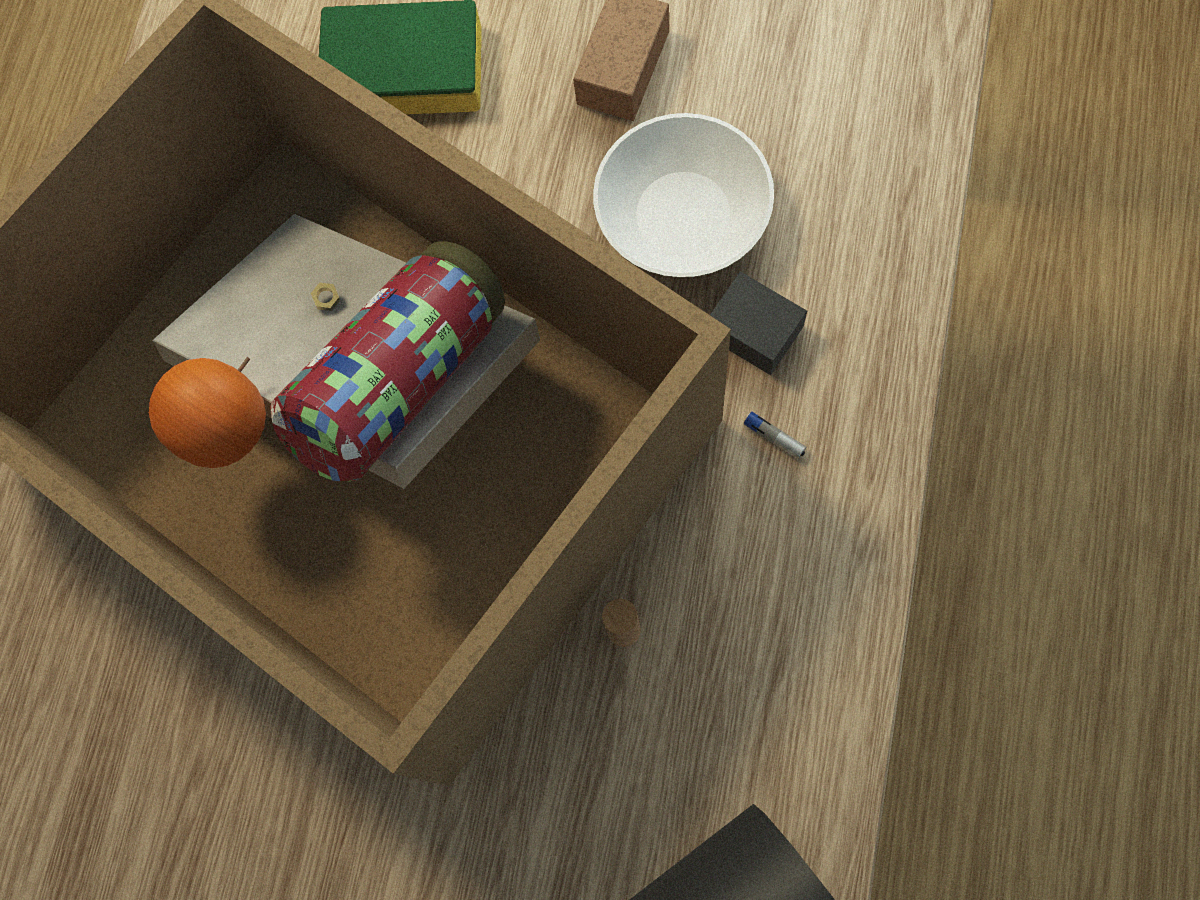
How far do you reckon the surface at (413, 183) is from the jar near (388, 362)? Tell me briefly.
Roughly 0.158 m in a straight line.
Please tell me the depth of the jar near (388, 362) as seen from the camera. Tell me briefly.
0.757 m.
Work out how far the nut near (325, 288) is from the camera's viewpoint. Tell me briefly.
Close to 0.875 m.
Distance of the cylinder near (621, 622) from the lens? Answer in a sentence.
It's about 0.815 m away.
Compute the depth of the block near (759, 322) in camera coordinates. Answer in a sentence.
The block near (759, 322) sits about 0.894 m away.
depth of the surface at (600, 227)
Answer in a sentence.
The camera is 0.914 m from the surface at (600, 227).
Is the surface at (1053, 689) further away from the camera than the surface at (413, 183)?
Yes
